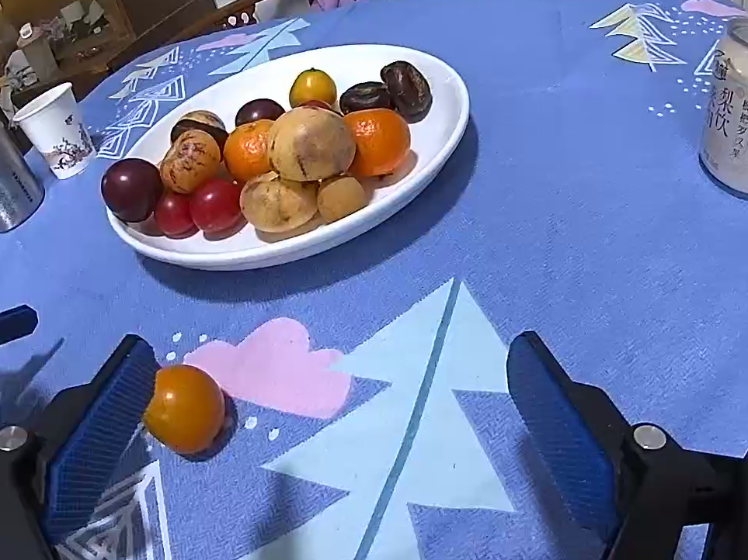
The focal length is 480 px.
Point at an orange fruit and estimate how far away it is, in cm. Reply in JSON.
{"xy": [379, 133], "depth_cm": 27.0}
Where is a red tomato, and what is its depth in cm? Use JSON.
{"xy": [215, 202], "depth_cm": 27.9}
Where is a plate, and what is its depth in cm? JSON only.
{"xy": [392, 199], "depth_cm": 23.0}
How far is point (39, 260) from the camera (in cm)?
34.9
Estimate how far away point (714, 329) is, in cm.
15.9
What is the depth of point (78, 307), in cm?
28.9
